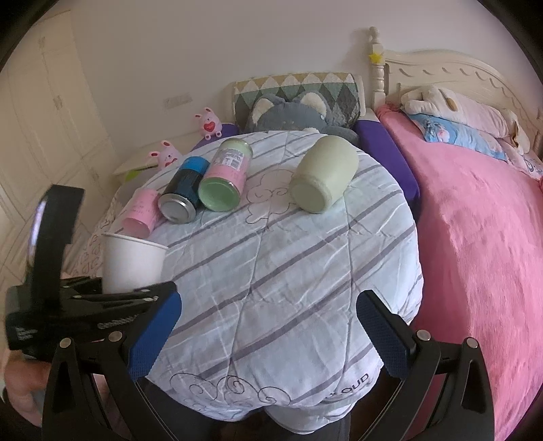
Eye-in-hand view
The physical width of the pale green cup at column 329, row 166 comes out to 2.7 inches.
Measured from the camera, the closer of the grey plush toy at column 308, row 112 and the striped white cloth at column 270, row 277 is the striped white cloth.
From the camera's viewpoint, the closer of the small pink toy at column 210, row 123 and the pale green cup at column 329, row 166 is the pale green cup.
